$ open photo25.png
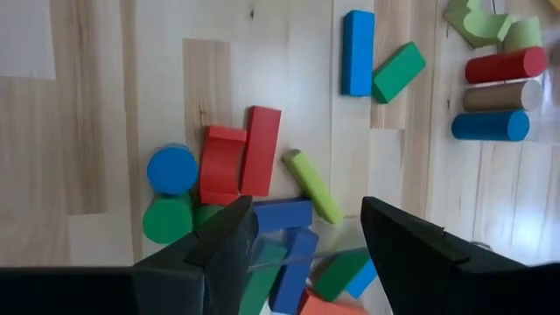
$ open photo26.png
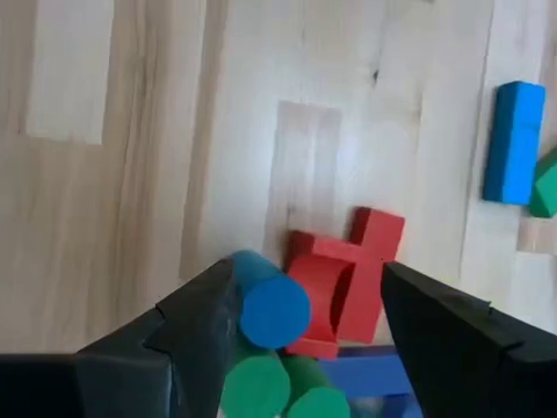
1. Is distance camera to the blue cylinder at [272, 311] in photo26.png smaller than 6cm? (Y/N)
N
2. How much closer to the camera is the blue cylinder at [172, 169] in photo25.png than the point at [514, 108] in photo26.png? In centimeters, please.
5.5
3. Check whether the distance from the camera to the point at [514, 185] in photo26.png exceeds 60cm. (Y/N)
N
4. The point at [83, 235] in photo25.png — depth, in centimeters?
21.5
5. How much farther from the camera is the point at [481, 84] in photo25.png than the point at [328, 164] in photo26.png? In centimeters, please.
10.4
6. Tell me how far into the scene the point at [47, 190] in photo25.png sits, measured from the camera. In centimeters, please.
20.4
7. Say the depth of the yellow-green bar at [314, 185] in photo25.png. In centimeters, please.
24.6
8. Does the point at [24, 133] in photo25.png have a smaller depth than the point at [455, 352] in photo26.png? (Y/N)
N
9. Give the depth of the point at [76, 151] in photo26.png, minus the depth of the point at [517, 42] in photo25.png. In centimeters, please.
-12.7
